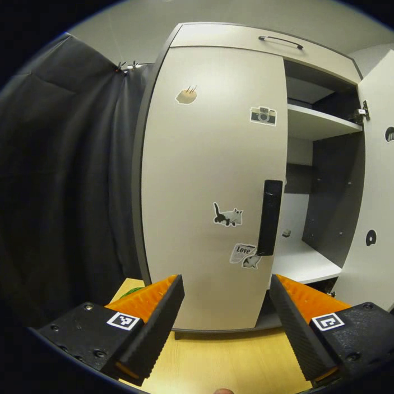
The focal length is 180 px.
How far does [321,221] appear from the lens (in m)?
0.486

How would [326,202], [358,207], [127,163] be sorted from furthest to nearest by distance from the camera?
[127,163] → [326,202] → [358,207]

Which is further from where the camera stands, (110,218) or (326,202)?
(110,218)

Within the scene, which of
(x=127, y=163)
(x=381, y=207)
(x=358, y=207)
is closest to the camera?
(x=381, y=207)

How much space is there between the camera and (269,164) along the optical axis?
0.914 feet

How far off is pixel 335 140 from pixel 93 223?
1087 millimetres

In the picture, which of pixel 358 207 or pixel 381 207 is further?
pixel 358 207

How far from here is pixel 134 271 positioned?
3.259 ft

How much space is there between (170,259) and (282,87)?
17.05 inches

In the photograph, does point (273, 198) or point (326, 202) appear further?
point (326, 202)

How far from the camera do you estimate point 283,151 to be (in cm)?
27.4

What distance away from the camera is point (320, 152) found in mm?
498

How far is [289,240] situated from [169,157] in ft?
1.866

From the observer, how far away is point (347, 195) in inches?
14.50

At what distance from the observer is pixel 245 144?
10.92 inches

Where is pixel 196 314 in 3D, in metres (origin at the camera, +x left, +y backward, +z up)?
(0.016, -0.353, -0.323)

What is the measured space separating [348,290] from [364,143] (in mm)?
464

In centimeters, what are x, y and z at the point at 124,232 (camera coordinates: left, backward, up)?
(42.6, -95.7, -22.4)

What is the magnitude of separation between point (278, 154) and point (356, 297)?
1.543ft

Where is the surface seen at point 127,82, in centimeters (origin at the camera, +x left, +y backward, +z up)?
(47.5, -84.8, 80.5)

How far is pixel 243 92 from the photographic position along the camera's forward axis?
26.4cm

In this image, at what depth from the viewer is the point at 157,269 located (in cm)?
32.5

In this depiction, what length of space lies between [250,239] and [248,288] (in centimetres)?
14.1
